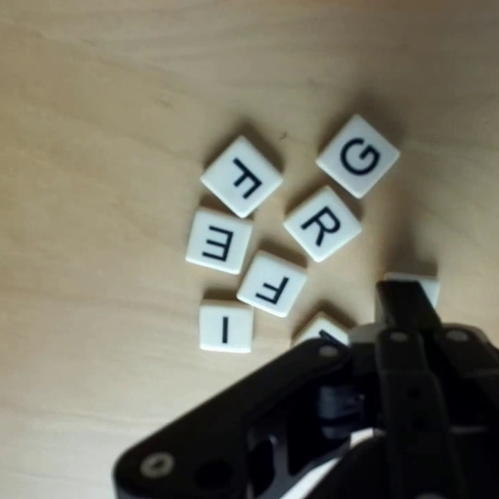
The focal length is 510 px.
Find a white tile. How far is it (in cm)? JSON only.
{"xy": [357, 158], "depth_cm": 15.2}
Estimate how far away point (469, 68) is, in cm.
14.7
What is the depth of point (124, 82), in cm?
14.7
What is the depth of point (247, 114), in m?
0.151
